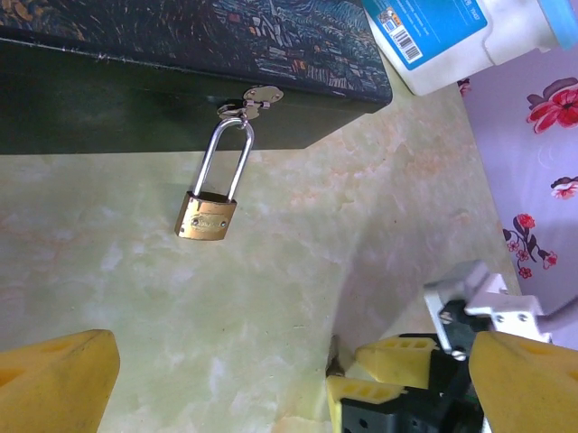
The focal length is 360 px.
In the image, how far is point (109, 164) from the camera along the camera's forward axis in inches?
7.49

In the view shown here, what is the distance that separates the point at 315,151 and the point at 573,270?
0.559m

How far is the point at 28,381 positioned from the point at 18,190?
13.0 cm

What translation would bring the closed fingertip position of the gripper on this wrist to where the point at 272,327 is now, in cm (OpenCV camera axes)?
(-1.2, 4.3, 13.7)

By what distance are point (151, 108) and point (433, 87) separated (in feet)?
1.402

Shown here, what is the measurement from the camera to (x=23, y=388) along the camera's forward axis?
0.062 m

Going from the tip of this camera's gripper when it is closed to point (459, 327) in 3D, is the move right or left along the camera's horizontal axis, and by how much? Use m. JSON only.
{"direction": "right", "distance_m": 0.084}

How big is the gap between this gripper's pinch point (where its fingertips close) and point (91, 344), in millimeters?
49

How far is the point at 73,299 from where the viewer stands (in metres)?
0.163

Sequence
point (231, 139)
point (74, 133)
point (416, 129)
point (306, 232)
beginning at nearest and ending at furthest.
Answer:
point (74, 133) → point (231, 139) → point (306, 232) → point (416, 129)

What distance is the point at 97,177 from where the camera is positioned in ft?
0.605

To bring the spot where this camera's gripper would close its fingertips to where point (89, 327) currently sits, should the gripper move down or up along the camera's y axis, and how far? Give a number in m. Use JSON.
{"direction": "down", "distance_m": 0.022}

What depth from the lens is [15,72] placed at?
0.108 meters

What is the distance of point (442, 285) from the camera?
181mm

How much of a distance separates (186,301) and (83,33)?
0.138m

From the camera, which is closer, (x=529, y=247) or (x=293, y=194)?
(x=293, y=194)

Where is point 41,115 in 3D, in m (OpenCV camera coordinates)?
(-0.096, -0.039, 0.136)

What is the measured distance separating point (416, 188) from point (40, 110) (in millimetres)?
386

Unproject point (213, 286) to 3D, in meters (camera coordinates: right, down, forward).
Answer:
(-0.045, 0.042, 0.212)

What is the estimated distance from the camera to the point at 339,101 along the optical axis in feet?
0.688

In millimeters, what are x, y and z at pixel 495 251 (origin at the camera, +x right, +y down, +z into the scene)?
(325, 55, 554)

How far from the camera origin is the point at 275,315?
0.237 meters

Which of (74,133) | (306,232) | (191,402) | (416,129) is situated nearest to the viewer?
(74,133)

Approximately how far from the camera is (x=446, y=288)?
0.177 metres

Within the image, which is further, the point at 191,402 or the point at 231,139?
the point at 231,139

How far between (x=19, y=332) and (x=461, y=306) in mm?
199
